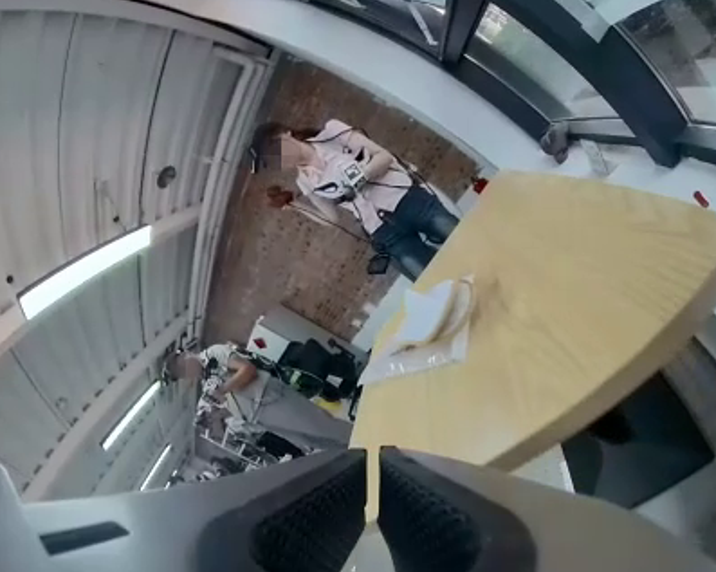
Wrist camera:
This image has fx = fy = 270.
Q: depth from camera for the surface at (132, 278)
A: 261 cm
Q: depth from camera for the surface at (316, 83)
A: 235 cm
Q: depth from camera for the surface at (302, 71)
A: 231 cm
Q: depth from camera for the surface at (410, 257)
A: 133 cm
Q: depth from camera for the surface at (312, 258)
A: 327 cm
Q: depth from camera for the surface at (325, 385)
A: 248 cm
